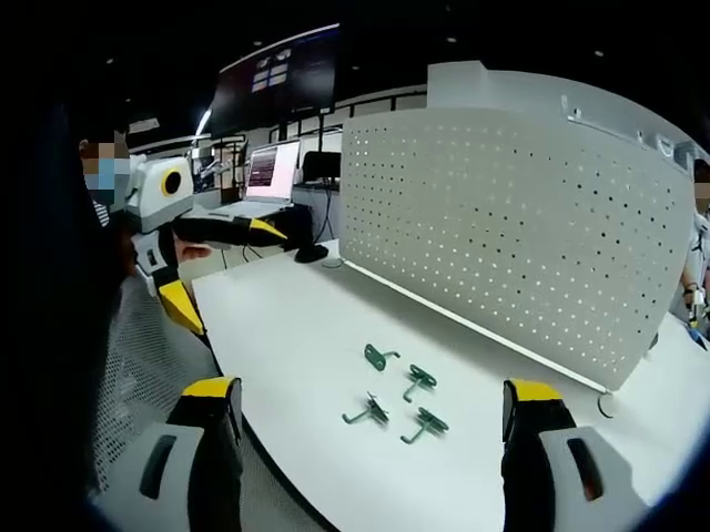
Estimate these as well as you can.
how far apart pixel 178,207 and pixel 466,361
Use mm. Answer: 421 mm
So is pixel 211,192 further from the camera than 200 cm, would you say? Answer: Yes
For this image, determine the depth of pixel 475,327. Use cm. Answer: 38.0 cm
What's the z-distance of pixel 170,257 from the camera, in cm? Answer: 15.6 cm
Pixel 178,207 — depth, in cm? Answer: 17.5 cm
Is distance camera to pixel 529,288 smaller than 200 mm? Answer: No
